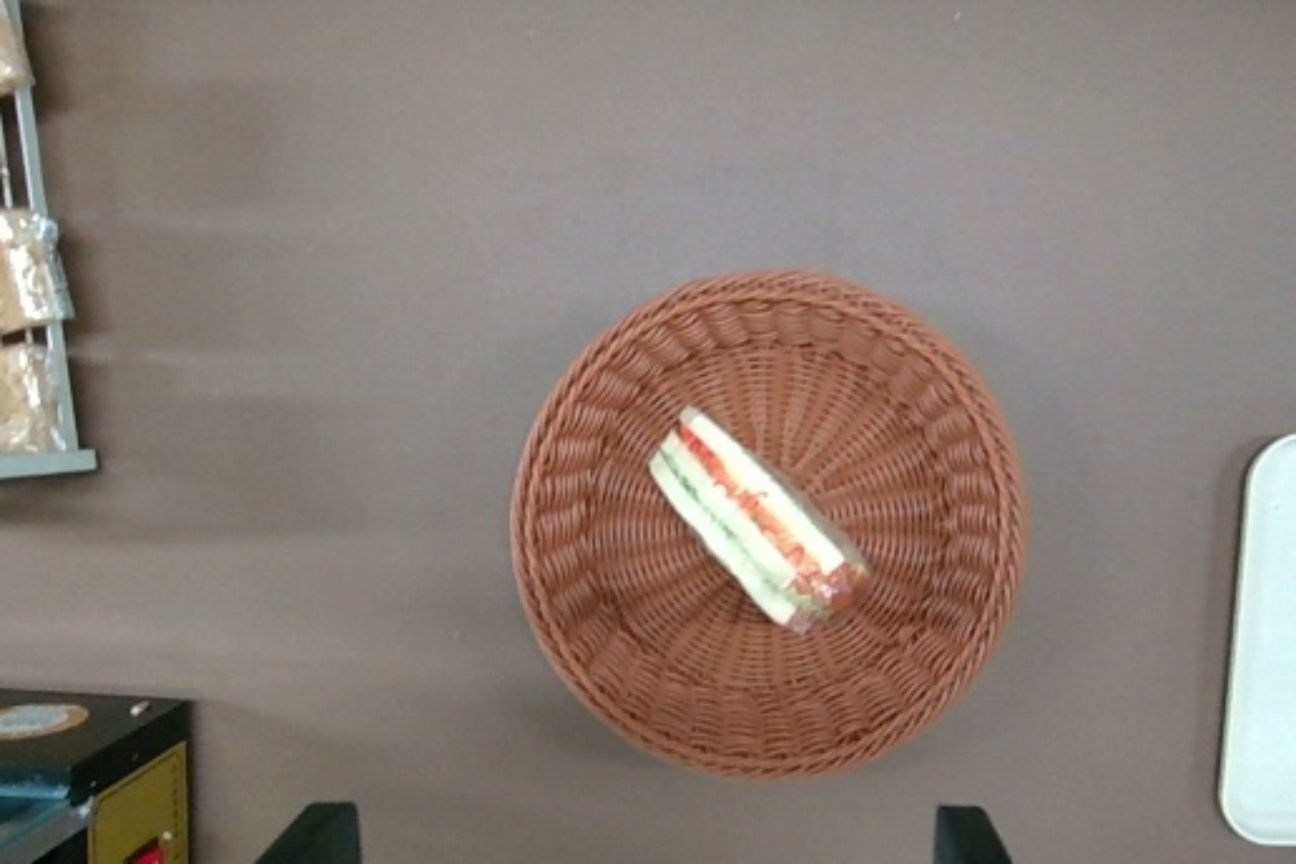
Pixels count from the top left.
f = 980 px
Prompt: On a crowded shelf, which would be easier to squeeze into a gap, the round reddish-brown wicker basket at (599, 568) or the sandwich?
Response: the sandwich

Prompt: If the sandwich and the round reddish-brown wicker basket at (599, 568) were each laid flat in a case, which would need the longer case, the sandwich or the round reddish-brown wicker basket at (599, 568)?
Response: the round reddish-brown wicker basket

